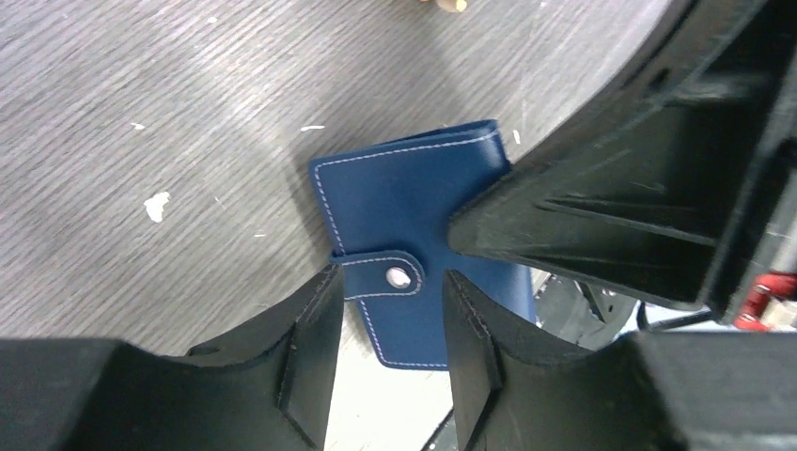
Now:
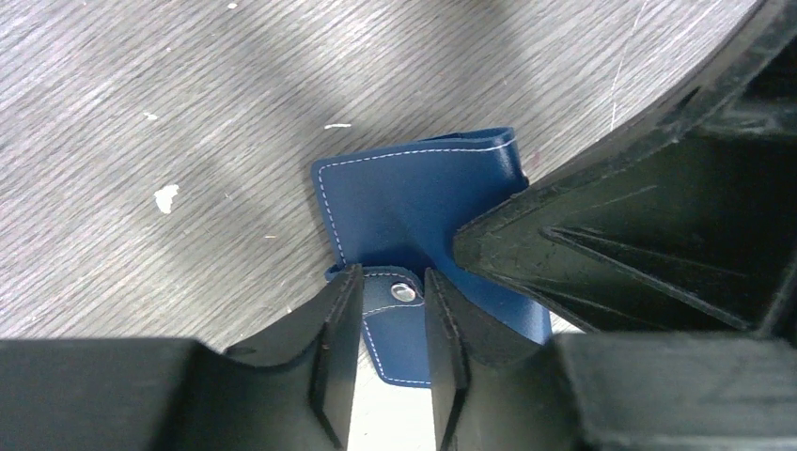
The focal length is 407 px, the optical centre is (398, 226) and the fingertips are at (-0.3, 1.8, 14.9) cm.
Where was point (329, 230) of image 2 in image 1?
[327, 223]
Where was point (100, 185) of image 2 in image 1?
[87, 198]
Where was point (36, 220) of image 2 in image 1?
[17, 240]
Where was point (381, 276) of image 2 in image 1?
[377, 262]
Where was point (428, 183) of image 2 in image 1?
[420, 175]
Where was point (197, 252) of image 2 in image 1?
[190, 257]
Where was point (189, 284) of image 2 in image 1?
[184, 290]
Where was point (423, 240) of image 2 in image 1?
[418, 227]
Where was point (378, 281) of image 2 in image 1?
[373, 267]
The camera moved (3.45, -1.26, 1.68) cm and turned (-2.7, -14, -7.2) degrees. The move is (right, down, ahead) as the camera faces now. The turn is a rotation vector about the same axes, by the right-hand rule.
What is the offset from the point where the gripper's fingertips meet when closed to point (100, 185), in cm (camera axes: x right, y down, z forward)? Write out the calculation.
Match in image 1: (87, 198)
Lens distortion: small
With the camera's turn undone = (87, 198) rotated by (2.7, 14, 7.2) degrees = (227, 156)
Disparity in x = 227 - 100 = 127 px
Pixels from centre = 227 - 398 = -171 px
Depth = (focal length * move right - pixels from centre * move ahead) / disparity = (407 * 3.45 - (-171) * 1.68) / 127 = (1404.15 - (-287.28)) / 127 = 1691.43 / 127 = 13.3 cm
Right of the camera ≈ -9.9 cm
Down from the camera ≈ -1.4 cm
From the fingertips = (right, down, depth) - fingertips = (-9.9, -1.4, 13.3) - (-0.3, 1.8, 14.9) = (-9.6, -3.2, -1.6) cm
Would closing now pinch that exact spot? no
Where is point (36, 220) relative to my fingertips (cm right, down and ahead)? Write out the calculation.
Match in image 1: (17, 240)
Lens distortion: small
With the camera's turn undone = (17, 240) rotated by (2.7, 14, 7.2) degrees = (173, 186)
Disparity in x = 173 - 36 = 137 px
Pixels from centre = 173 - 398 = -225 px
Depth = (focal length * move right - pixels from centre * move ahead) / disparity = (407 * 3.45 - (-225) * 1.68) / 137 = (1404.15 - (-378)) / 137 = 1782.15 / 137 = 13.0 cm
Right of the camera = (x - centre x) * depth / focal length = (36 - 398) * 13.0 / 407 = -11.6 cm
Down from the camera = (y - centre y) * depth / focal length = (220 - 226) * 13.0 / 407 = -0.2 cm
From the fingertips = (right, down, depth) - fingertips = (-11.6, -0.2, 13.0) - (-0.3, 1.8, 14.9) = (-11.3, -2.0, -1.9) cm
Would closing now pinch that exact spot? no
